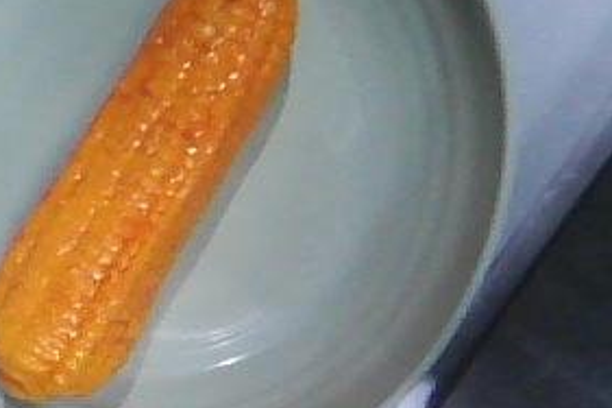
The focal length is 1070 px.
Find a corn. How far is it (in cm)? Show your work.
Position in the image: (64, 313)
Edges: (87, 133), (211, 202)
Span in the image = √((211 − 87)² + (202 − 133)²) = 142 px
True span ≈ 3.6 cm
Distance from the camera = focal length × true span ÷ span in the image = 1070 × 3.6 ÷ 142 = 27.1 cm
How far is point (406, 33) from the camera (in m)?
0.30
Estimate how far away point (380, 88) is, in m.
0.30
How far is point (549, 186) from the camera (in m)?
0.29
